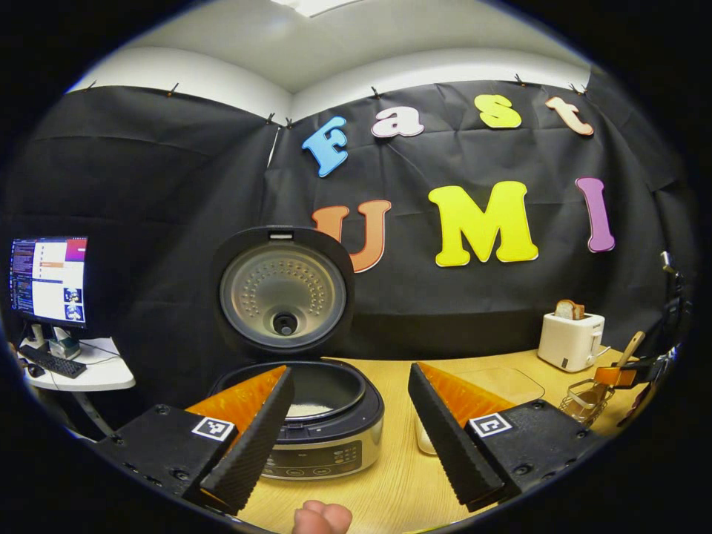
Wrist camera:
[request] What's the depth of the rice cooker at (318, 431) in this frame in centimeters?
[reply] ~16.6 cm
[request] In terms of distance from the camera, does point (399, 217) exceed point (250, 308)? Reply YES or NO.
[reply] YES
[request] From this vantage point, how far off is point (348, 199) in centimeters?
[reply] ~83.5 cm
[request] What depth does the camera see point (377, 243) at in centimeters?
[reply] ~77.1 cm
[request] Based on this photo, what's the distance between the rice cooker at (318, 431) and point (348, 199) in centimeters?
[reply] ~80.6 cm
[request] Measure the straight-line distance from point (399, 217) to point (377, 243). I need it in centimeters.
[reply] ~12.1 cm
